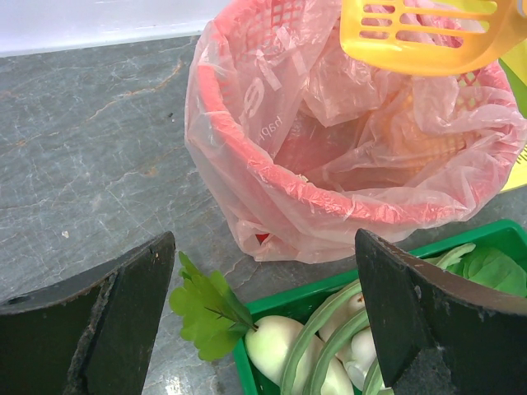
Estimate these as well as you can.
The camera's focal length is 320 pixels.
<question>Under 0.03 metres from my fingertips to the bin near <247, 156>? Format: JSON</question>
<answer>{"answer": false}</answer>
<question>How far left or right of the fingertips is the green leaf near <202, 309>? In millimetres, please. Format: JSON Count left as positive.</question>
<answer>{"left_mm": 50}</answer>
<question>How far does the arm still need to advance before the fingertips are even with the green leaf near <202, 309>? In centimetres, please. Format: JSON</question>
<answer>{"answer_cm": 1.6}</answer>
